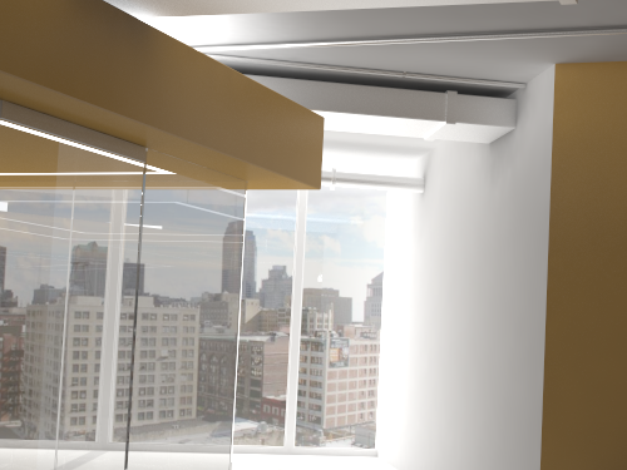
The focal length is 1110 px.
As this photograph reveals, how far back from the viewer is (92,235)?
26.6ft

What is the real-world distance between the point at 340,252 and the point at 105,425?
9920 mm

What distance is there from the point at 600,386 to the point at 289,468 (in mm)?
7018

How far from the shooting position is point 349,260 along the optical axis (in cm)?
1797

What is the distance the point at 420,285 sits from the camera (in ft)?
50.3

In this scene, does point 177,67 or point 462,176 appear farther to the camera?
point 462,176

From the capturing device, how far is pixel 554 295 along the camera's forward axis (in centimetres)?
995

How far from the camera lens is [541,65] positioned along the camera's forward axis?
1028cm

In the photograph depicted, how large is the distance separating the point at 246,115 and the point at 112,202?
147 centimetres

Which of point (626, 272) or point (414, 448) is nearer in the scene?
point (626, 272)

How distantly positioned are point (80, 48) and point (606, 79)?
16.4ft

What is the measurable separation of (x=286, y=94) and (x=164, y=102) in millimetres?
3113

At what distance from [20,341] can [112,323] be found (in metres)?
1.05

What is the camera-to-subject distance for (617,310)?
9.71m

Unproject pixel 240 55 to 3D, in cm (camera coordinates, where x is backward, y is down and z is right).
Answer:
(-1066, -170, -69)

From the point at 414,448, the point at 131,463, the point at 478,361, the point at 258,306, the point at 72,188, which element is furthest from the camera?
the point at 258,306

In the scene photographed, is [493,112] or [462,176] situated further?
[462,176]

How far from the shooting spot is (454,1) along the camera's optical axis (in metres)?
6.96

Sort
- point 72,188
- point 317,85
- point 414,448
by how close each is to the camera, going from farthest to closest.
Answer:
point 414,448
point 317,85
point 72,188

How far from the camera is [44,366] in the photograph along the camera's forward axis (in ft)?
25.0

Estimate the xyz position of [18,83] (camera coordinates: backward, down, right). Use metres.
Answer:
(-6.69, -0.89, -1.72)

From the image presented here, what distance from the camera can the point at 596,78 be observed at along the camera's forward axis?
10.0 meters

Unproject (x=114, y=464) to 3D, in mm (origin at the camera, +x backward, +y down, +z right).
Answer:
(-8412, 1714, -1476)
